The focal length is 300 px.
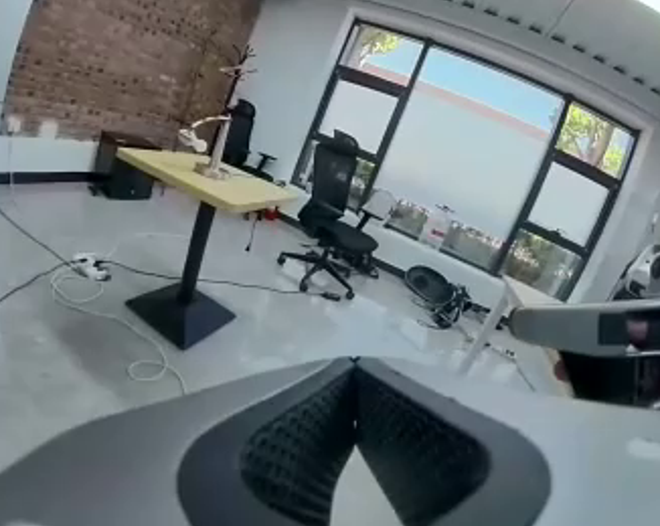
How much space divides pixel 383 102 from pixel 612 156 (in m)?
2.751

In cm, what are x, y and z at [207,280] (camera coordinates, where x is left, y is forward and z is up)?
(76.8, 188.1, -12.0)

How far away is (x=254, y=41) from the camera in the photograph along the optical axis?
3139mm

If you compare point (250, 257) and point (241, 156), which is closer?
point (250, 257)

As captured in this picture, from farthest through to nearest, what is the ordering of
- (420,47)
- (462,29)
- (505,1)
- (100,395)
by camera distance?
1. (420,47)
2. (462,29)
3. (505,1)
4. (100,395)

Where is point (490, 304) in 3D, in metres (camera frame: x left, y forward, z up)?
(-1.743, 3.101, -0.497)

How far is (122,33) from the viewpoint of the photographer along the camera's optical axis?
184.9 centimetres

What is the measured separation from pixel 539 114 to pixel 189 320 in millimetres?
3719

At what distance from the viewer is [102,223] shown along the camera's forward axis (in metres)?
1.884

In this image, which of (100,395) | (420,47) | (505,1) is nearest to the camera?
(100,395)

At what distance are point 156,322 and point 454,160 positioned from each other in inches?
122.65

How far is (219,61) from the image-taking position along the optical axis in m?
2.988

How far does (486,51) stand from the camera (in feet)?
8.058

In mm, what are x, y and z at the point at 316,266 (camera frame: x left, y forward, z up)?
(104, 2386, -25)

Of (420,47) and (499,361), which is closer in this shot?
(499,361)

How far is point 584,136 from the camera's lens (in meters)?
2.522

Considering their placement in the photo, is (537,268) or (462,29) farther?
(537,268)

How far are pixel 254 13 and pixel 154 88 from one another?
1.647 m

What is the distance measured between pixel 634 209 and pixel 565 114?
125.6 cm

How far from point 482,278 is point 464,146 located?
146.9 centimetres

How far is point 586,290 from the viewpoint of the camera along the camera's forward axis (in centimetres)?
274.4

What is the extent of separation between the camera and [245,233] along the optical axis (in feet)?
9.214

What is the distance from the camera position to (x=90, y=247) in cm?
160.4
